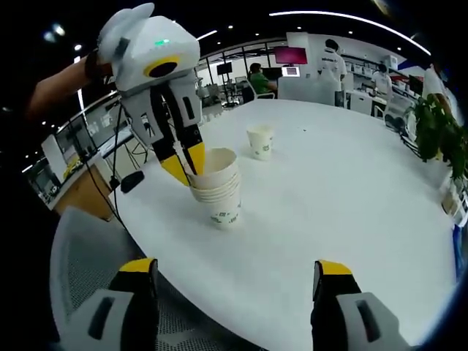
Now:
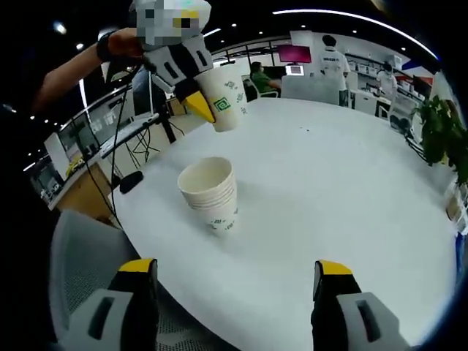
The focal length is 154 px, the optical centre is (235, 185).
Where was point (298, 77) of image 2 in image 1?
[294, 78]
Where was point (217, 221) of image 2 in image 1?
[222, 213]
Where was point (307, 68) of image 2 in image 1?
[303, 69]
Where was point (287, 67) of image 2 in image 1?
[283, 69]
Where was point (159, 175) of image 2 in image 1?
[160, 174]
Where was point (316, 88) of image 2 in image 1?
[313, 89]
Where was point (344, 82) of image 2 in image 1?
[339, 83]
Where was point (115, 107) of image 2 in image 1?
[112, 110]
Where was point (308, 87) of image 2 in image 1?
[305, 88]
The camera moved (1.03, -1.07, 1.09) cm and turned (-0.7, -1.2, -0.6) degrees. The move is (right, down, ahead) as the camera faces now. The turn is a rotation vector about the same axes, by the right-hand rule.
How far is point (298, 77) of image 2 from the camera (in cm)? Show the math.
Same point in image 1: (294, 78)
Lens distortion: too large to triangulate
Depth by eye ≈ 81.9 cm
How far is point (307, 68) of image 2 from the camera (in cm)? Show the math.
Same point in image 1: (303, 69)
Lens distortion: too large to triangulate
Depth by eye ≈ 201.3 cm
